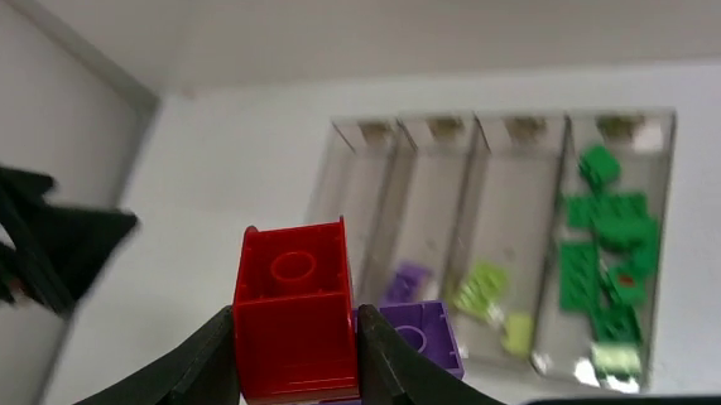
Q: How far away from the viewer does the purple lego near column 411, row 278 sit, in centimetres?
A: It's roughly 49.1 centimetres from the lens.
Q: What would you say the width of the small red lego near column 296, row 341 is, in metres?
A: About 0.030 metres across.
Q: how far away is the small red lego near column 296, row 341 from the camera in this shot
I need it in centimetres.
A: Around 12.8 centimetres.
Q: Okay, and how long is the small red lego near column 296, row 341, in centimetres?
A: Approximately 5.2 centimetres.
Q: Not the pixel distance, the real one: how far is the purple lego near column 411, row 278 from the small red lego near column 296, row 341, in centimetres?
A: approx 37.5 centimetres
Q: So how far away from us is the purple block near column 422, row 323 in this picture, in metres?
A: The purple block near column 422, row 323 sits about 0.202 metres away.
